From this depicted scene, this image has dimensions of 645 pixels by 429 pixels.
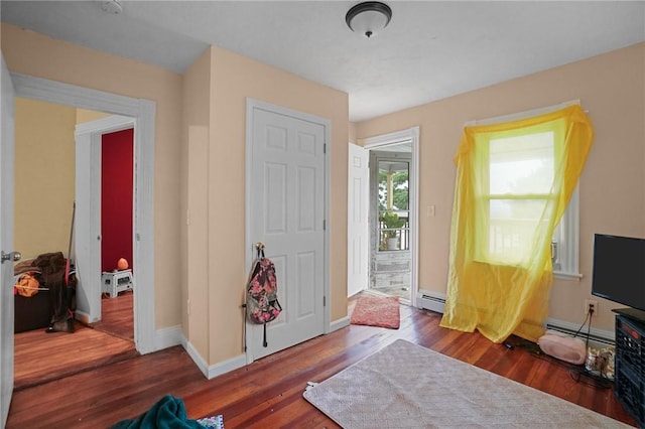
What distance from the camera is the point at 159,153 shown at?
2.65 m

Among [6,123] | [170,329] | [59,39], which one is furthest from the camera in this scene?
[170,329]

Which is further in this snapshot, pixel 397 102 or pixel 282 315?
pixel 397 102

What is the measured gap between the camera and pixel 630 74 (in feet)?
7.66

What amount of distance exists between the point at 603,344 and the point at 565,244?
831 millimetres

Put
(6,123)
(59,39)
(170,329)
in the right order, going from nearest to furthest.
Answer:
(6,123) → (59,39) → (170,329)

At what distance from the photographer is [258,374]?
2281 mm

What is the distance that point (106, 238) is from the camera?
417 cm

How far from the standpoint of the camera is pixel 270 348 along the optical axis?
2580mm

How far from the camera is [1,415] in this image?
160cm

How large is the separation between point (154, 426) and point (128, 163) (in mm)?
3966

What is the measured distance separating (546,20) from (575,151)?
1.13 meters

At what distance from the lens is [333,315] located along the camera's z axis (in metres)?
3.09

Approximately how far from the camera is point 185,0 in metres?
1.76

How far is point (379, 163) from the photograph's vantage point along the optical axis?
5.53 meters

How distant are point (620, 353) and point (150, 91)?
402 cm

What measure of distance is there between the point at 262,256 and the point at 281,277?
0.97 ft

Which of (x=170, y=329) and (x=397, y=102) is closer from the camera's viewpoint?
(x=170, y=329)

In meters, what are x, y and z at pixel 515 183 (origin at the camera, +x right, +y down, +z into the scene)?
(1.87, -0.30, 2.90)

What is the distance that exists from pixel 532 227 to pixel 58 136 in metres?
5.20

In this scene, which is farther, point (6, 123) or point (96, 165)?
point (96, 165)

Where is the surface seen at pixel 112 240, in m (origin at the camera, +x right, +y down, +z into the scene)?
(-2.95, 0.36, 4.21)

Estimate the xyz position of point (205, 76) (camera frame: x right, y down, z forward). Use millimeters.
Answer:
(-913, -1078, 2332)
